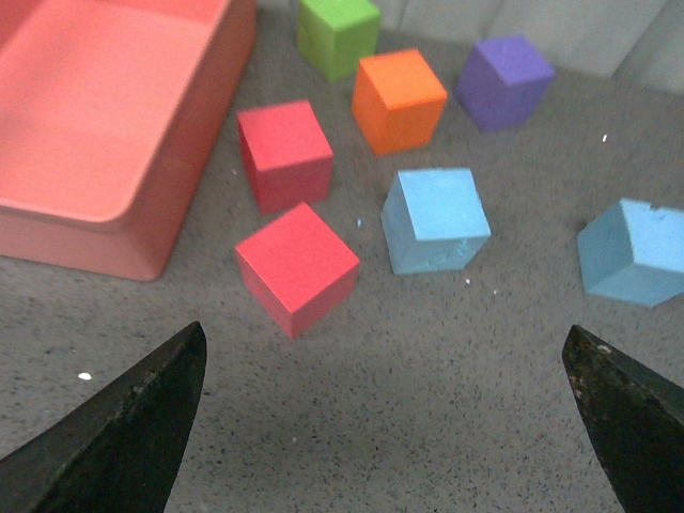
Compute the depth of the point at (219, 133) in camera coordinates.
=> 39.6 centimetres.
How much more distant from the viewpoint is the point at (656, 30) than the point at (28, 128)?
=> 11.0 centimetres.
How far away from the viewer does the point at (37, 291) sit?
=> 30.3 centimetres.
Judge whether the point at (487, 94) lies more than 70 centimetres away from the camera.
=> No.
Of the point at (655, 369) and the point at (107, 466), which lies nearer to the camera?
=> The point at (107, 466).
Please estimate how far the point at (37, 291) lies from the point at (219, 133).
=> 19.8 centimetres.
